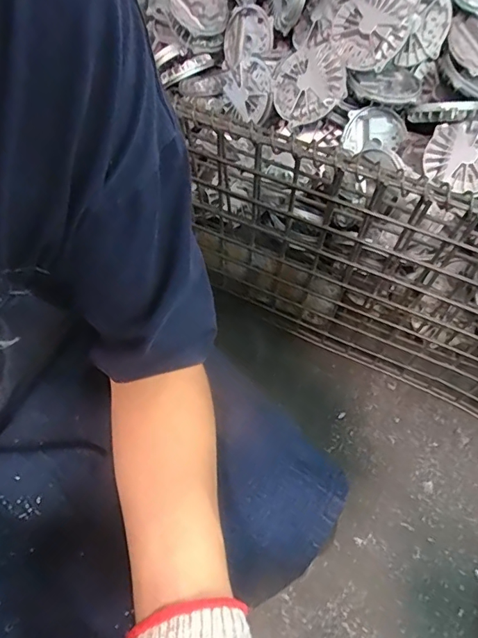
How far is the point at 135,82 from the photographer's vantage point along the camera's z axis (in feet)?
0.740

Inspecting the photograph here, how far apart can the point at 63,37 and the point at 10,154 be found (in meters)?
0.057

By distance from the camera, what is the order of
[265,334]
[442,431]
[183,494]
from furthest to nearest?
1. [265,334]
2. [442,431]
3. [183,494]

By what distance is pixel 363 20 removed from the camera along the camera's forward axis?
673 millimetres

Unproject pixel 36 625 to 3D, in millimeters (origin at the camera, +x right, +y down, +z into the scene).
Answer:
(-147, 222, 331)

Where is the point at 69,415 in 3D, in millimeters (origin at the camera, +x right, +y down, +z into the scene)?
(-166, 95, 448)

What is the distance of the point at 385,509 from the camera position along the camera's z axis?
0.787 meters

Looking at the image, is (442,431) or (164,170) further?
(442,431)

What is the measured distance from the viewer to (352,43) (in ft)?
2.252

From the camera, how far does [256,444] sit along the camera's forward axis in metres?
0.372

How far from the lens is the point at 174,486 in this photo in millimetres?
297

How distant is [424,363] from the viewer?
716 millimetres

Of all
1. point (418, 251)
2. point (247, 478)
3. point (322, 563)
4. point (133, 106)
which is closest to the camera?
point (133, 106)

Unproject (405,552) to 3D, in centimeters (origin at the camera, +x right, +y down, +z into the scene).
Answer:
(27.8, 39.0, 76.1)

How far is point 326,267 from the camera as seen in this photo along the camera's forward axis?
0.739m

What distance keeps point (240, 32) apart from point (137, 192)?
74.2 cm

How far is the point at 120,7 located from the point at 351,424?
78.7 centimetres

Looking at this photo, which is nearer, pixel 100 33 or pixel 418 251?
pixel 100 33

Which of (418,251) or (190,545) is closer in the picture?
(190,545)

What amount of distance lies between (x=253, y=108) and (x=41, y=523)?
0.663 metres

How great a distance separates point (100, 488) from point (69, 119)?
1.042ft

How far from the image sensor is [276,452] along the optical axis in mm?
369

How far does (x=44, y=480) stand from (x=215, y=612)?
228mm
